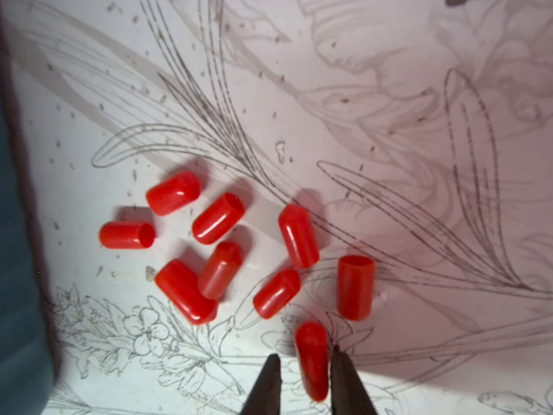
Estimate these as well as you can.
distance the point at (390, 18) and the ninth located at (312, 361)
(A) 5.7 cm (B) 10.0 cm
B
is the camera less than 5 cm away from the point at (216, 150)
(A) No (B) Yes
A
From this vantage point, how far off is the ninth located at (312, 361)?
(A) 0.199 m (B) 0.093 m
B
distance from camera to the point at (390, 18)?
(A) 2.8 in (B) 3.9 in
A
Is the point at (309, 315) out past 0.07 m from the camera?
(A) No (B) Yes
B
